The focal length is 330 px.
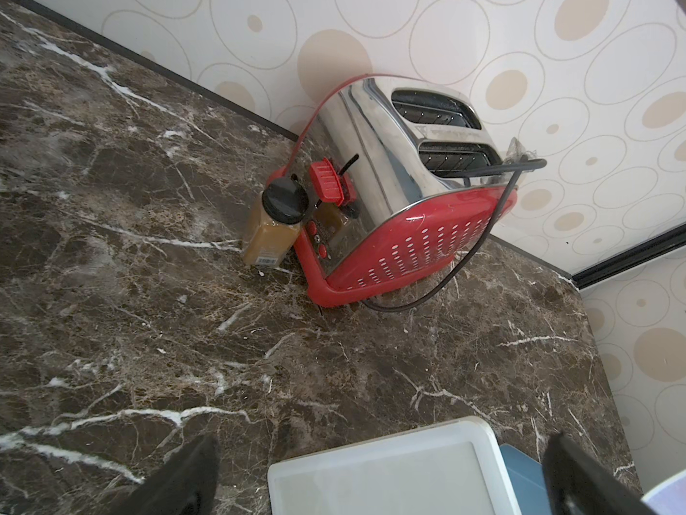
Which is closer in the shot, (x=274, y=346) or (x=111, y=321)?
(x=111, y=321)

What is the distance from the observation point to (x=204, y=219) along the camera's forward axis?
1.284 ft

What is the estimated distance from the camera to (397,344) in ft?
1.42

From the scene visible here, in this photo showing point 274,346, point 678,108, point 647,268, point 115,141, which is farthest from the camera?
point 647,268

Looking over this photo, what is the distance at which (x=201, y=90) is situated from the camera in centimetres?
47.4

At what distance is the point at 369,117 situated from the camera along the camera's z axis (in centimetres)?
30.9

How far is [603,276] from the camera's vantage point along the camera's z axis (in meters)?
0.74

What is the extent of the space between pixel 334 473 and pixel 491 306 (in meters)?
0.43

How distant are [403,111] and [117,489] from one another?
384 millimetres

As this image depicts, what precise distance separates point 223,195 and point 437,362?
350 millimetres

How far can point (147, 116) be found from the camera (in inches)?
16.41

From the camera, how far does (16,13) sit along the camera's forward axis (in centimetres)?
40.3

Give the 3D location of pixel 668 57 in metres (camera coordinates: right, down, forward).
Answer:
(0.438, -0.252, 0.397)

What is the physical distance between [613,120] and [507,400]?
1.464 feet

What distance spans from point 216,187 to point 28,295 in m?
0.19

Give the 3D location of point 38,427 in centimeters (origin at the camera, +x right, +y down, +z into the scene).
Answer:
(-22.0, 11.7, 26.0)

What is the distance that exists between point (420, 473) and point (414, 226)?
18.2 centimetres

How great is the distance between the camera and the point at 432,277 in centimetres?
52.2

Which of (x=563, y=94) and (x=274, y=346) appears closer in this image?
(x=274, y=346)

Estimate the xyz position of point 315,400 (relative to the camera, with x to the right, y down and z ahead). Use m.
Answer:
(-0.028, 0.145, 0.353)

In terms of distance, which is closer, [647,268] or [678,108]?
[678,108]

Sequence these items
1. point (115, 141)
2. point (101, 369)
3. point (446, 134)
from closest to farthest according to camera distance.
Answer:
point (101, 369) → point (446, 134) → point (115, 141)

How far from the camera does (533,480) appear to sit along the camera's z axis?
425 millimetres
